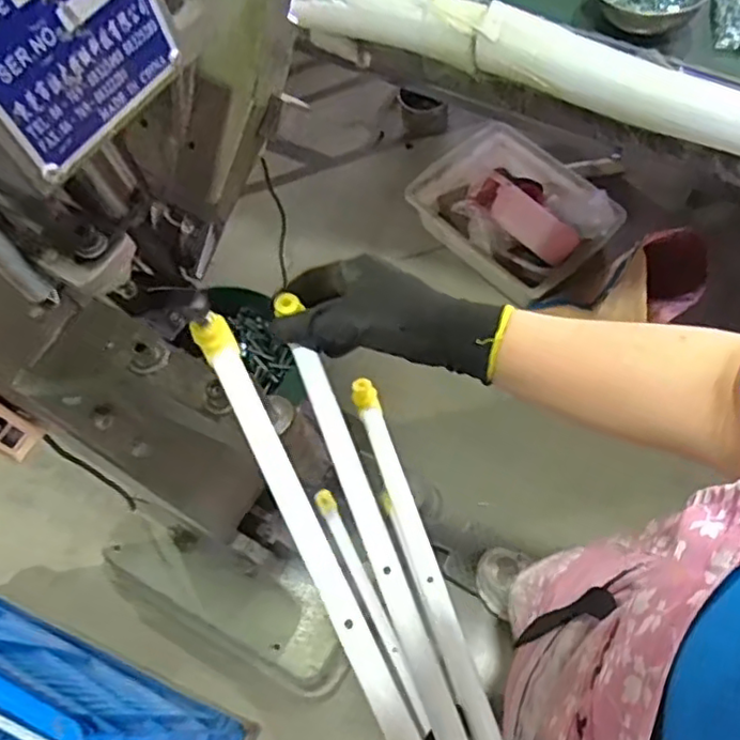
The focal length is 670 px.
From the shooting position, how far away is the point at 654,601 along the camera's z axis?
0.788 feet

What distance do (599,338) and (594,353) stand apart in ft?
0.046

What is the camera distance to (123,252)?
304 millimetres

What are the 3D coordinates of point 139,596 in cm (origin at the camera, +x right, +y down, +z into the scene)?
(-43.4, 45.4, 139.0)

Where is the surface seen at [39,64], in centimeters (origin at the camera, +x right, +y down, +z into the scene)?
(-9.7, -9.2, 23.1)

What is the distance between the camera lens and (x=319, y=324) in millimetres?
454

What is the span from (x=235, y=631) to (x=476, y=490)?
540mm

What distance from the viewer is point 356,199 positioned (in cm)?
189.9

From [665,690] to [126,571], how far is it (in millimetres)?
1329

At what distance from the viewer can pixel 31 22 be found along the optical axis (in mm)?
224

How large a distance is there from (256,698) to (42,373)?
37.28 inches

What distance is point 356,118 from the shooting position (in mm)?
2079

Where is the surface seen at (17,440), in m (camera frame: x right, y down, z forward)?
(-0.344, 0.076, 0.747)

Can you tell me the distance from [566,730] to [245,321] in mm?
540

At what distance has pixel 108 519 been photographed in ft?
4.862

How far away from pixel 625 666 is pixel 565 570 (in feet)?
1.566

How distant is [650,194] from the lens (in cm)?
182.4

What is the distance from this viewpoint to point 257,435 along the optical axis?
1.365 ft
